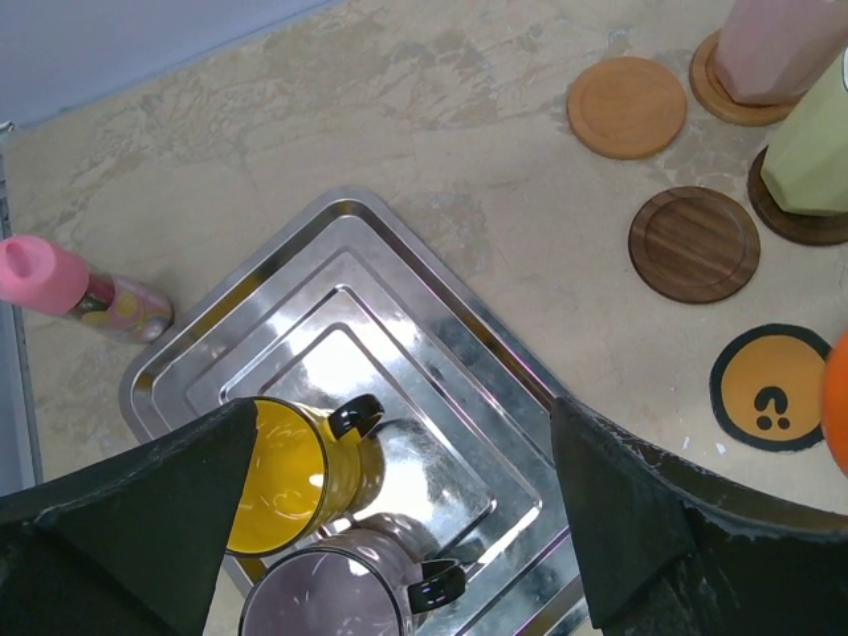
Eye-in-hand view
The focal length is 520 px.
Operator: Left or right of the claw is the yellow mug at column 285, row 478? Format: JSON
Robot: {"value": "left"}
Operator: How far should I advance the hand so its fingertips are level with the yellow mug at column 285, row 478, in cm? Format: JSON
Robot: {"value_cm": 8.4}
